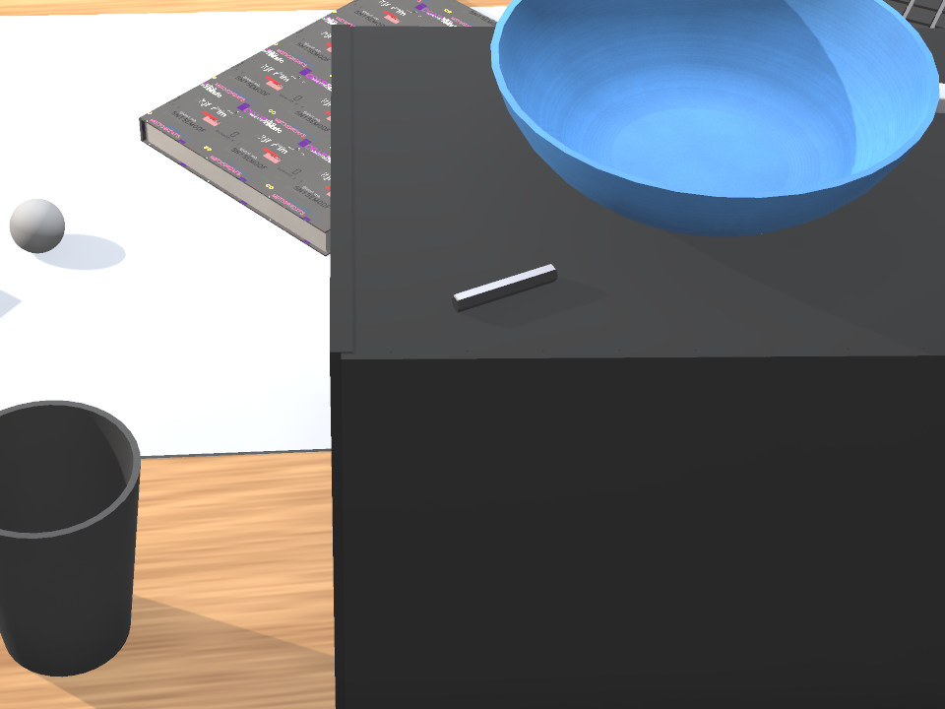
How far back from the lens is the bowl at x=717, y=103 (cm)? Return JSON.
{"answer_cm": 84.4}

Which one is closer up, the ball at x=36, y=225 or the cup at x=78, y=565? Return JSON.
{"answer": "cup"}

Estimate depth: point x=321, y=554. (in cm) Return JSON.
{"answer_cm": 95.1}

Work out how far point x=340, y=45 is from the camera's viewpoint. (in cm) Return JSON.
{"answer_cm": 87.3}

